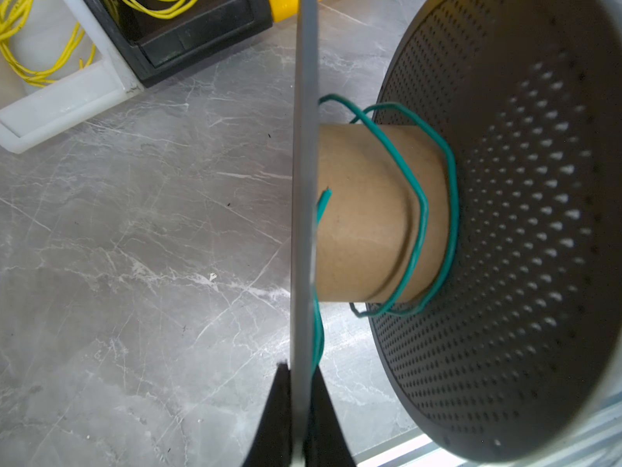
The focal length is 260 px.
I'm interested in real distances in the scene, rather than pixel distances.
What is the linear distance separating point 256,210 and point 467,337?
0.192m

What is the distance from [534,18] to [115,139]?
0.296 metres

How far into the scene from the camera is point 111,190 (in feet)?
0.775

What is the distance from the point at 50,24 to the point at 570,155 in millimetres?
381

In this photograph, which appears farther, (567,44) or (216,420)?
(216,420)

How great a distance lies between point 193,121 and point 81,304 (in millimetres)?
192

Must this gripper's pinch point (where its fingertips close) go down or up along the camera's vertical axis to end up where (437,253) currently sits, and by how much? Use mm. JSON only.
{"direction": "up", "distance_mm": 42}

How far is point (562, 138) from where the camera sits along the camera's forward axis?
0.215 feet

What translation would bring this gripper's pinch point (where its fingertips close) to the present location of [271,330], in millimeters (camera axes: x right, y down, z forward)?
(-33, 36, 151)

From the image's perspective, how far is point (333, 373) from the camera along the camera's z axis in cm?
25.0

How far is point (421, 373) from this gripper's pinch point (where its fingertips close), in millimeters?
58

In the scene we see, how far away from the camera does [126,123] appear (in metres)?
0.236

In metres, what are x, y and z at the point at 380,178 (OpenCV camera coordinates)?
(0.025, -0.019, 0.099)

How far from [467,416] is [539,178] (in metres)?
0.075

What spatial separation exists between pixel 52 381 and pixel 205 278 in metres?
0.169

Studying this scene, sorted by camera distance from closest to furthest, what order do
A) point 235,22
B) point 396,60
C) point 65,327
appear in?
1. point 396,60
2. point 235,22
3. point 65,327

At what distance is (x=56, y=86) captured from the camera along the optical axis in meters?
0.191

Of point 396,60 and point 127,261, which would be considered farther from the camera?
point 127,261

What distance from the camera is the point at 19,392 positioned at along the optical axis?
233 millimetres

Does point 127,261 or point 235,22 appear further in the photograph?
point 127,261

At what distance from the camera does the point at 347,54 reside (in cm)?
24.8

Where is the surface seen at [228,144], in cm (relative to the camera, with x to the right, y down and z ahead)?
(-7.9, -7.9, 24.2)

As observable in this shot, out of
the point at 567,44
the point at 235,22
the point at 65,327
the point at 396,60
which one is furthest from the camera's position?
the point at 65,327

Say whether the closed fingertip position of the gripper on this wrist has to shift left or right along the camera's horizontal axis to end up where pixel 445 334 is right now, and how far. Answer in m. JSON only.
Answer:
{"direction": "right", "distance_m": 0.057}

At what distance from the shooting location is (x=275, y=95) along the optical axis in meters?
0.244

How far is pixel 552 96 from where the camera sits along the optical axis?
2.67 inches

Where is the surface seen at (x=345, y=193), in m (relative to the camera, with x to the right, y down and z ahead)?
(0.012, -0.014, 0.096)
